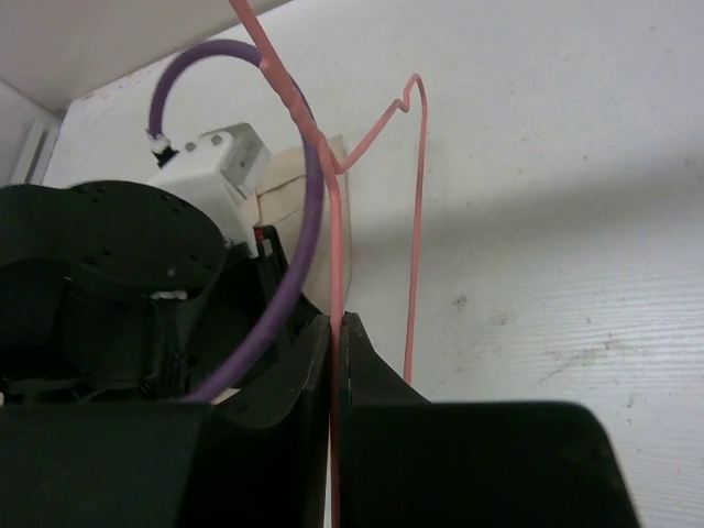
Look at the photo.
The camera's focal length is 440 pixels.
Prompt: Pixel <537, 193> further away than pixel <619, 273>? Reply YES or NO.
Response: YES

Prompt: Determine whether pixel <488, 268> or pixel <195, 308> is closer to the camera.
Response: Pixel <195, 308>

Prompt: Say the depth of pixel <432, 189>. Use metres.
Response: 0.359 m

